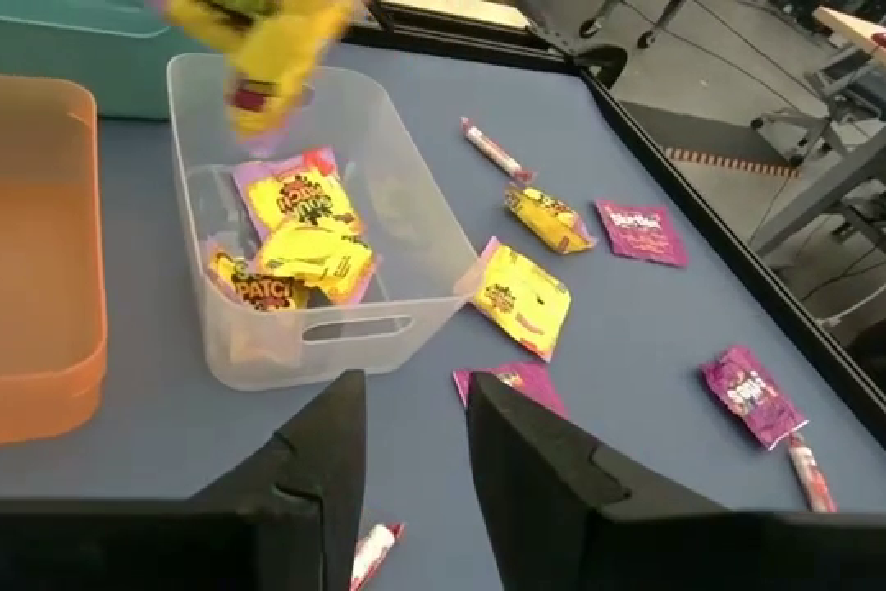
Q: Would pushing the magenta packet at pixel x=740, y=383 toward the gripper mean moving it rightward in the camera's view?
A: no
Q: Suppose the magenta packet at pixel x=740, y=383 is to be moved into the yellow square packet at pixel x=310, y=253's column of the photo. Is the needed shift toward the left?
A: yes
